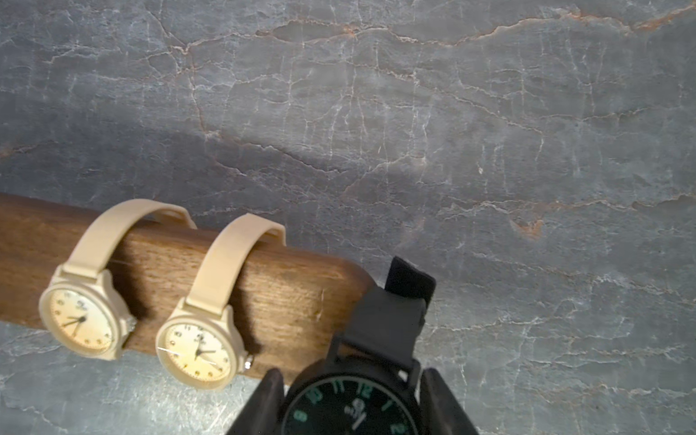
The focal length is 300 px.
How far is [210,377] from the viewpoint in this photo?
4.39 inches

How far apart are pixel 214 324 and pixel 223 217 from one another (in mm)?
112

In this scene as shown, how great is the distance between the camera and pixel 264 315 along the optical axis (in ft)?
0.38

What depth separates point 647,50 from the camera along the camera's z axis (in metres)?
0.21

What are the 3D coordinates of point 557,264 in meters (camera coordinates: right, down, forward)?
(0.134, 0.028, 0.194)

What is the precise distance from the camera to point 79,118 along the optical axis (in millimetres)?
223

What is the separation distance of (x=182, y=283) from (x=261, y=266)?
0.105 feet

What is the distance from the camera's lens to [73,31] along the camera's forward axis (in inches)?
9.15

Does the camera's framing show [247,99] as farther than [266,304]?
Yes

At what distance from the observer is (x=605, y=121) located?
0.670ft

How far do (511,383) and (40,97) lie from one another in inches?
14.94

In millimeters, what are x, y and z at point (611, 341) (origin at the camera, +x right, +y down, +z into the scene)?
(163, 72, 187)

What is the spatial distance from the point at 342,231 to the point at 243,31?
15.8 centimetres

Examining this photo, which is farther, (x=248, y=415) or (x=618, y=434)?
(x=618, y=434)

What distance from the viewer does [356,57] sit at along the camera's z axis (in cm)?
21.8

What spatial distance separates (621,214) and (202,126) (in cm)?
28.9

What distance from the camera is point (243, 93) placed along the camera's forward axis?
21.9cm

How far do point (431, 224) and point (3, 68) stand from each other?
34.0 centimetres

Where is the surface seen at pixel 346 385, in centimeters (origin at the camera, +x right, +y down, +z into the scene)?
(0.0, 3.9, 7.5)

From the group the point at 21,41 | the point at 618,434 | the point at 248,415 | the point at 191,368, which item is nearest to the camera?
the point at 248,415

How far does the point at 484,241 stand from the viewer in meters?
0.20

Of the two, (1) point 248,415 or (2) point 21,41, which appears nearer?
(1) point 248,415

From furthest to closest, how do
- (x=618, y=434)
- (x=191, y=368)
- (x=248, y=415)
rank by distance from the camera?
(x=618, y=434)
(x=191, y=368)
(x=248, y=415)
